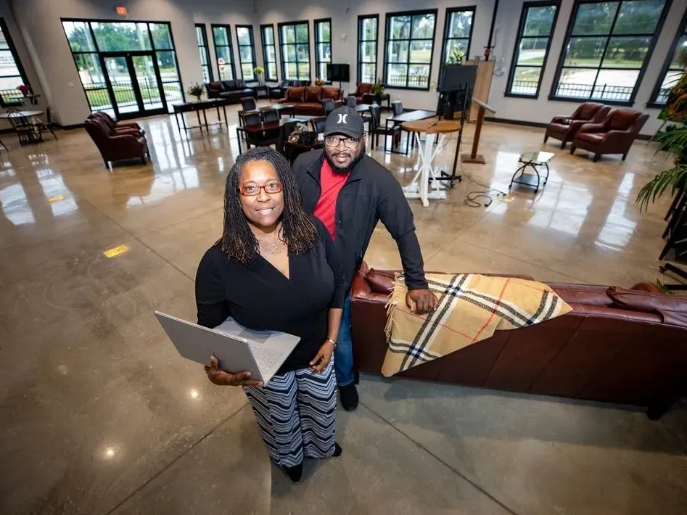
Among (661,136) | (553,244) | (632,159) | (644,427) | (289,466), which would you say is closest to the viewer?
(289,466)

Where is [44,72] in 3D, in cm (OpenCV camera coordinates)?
(-817, -506, 883)

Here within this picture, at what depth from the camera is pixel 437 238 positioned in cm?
394

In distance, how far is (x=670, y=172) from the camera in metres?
2.79

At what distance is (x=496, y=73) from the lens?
943cm

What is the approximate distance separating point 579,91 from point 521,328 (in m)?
9.82

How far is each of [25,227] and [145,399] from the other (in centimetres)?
386

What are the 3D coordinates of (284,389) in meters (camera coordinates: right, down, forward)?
(-0.25, 0.55, 1.36)

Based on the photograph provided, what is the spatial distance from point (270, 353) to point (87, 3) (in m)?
13.0

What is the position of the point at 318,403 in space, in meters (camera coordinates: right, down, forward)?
(-0.12, 0.66, 1.49)

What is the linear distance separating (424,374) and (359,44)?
41.0 ft

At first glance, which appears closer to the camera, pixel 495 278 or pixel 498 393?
pixel 495 278

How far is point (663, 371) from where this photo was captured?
1743mm

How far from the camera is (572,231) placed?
13.4ft

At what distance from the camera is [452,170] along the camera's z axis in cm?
597

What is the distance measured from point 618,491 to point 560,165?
6301 millimetres

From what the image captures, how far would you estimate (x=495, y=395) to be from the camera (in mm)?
2131

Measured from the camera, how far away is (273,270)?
112 cm

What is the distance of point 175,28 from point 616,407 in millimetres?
14507

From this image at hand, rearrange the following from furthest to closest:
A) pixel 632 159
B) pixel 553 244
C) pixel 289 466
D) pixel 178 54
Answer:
pixel 178 54
pixel 632 159
pixel 553 244
pixel 289 466

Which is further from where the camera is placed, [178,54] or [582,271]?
[178,54]

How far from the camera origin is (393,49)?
11.0 meters

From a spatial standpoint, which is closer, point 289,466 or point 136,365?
point 289,466
